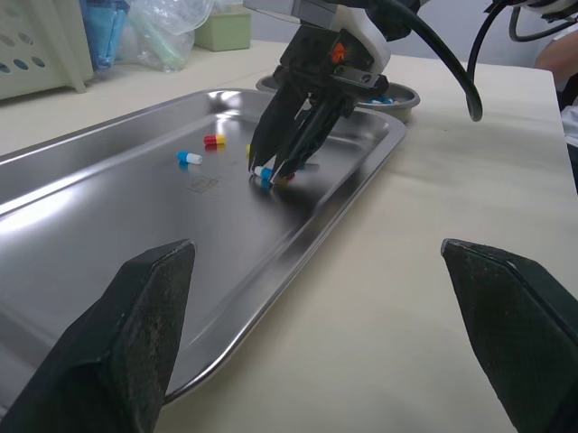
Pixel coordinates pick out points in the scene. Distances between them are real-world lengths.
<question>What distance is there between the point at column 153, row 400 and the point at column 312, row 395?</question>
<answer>Approximately 7 centimetres.</answer>
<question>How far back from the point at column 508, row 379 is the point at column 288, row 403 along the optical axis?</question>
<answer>Roughly 5 centimetres.</answer>
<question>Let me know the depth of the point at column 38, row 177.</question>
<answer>24 centimetres or so.</answer>
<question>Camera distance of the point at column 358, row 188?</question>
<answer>Roughly 20 centimetres.</answer>
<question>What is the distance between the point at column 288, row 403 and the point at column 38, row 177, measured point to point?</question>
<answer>About 23 centimetres.</answer>
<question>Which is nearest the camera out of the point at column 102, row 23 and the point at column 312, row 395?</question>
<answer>The point at column 312, row 395 sits closer.</answer>
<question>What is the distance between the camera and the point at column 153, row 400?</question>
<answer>Looks like 7 centimetres.</answer>
